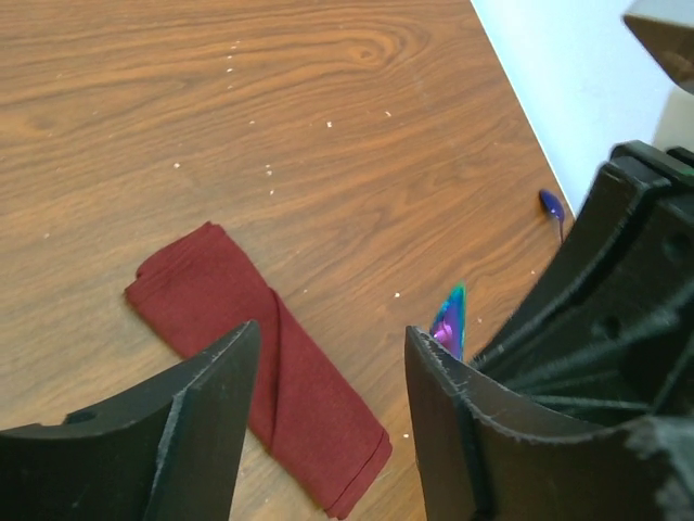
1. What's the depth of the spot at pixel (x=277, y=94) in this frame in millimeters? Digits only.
424
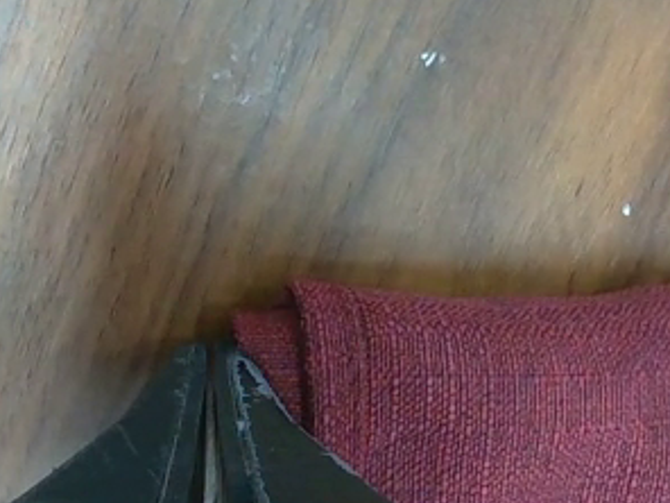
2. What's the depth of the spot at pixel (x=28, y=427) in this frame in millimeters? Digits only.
146
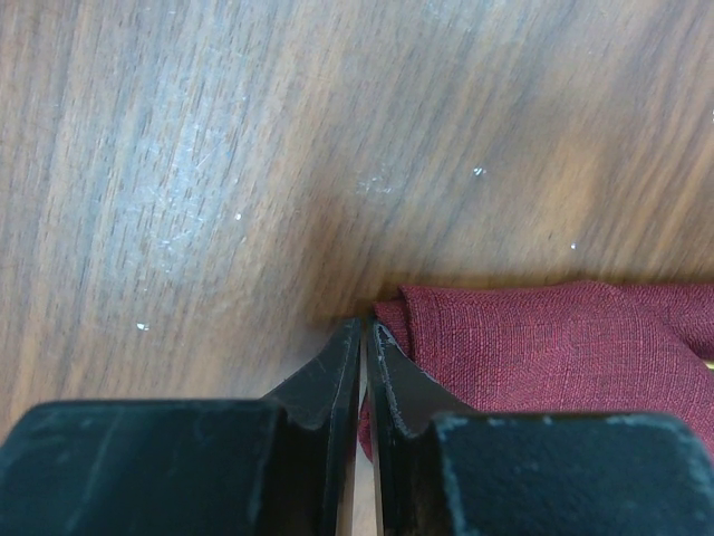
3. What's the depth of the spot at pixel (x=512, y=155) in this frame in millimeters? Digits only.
145
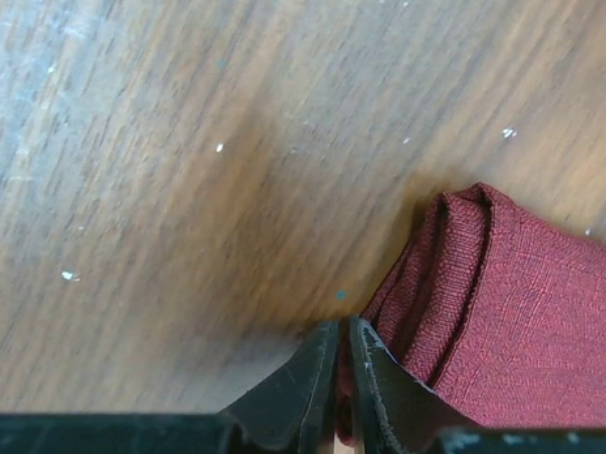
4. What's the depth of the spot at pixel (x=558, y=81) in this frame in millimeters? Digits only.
140
